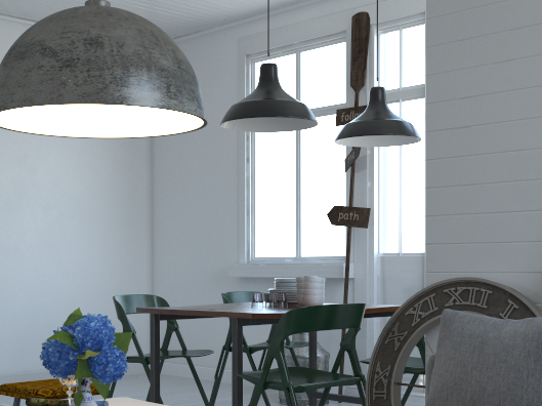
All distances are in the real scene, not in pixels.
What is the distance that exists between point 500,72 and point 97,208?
5.91 metres

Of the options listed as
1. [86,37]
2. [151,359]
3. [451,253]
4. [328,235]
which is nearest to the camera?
[86,37]

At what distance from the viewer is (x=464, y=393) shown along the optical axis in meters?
3.87

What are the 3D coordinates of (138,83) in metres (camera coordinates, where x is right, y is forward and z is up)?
(-0.33, 2.26, 0.29)

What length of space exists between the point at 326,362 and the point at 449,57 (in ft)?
12.0

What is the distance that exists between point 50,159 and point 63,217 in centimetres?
61

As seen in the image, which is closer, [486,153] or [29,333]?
[486,153]

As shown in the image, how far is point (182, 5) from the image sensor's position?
880 cm

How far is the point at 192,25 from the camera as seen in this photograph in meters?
9.50

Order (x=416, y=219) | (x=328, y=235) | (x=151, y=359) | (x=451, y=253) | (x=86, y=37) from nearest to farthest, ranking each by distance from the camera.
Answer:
(x=86, y=37), (x=451, y=253), (x=151, y=359), (x=416, y=219), (x=328, y=235)

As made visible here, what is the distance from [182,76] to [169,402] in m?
5.88

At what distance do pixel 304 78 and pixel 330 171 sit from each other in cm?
96

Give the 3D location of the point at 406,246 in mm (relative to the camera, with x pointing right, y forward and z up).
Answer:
(1157, 7883, -379)

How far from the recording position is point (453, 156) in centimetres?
479

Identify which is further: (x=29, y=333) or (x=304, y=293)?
(x=29, y=333)

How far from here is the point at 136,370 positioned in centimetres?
991

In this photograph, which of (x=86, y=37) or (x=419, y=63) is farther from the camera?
(x=419, y=63)

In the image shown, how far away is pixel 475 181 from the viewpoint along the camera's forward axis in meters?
4.69

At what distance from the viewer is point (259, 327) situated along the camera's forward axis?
353 inches

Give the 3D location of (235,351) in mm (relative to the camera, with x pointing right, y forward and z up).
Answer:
(-209, 5257, -864)

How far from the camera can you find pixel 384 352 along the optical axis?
192 inches

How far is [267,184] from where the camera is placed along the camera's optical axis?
29.7ft

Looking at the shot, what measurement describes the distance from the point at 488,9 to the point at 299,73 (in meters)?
4.23
